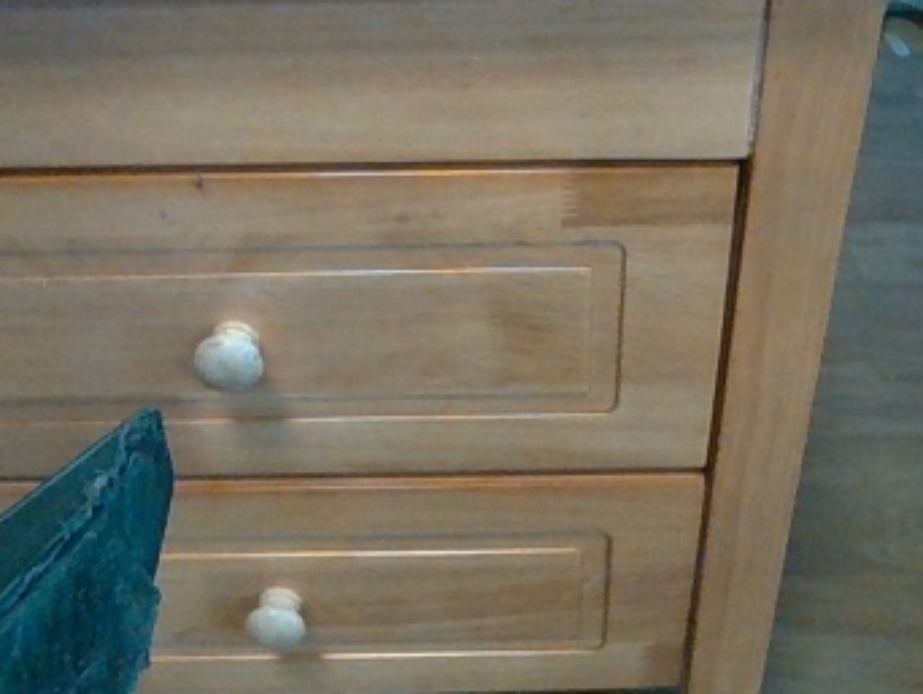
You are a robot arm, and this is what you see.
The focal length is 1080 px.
Distance from the jaw tips to the drawer knob at (228, 360) along the approach axis?
1) 9 inches
2) 13 inches
1
So is the drawer knob at (228, 360) left of the fingers, or right of them?
1) right
2) left
2
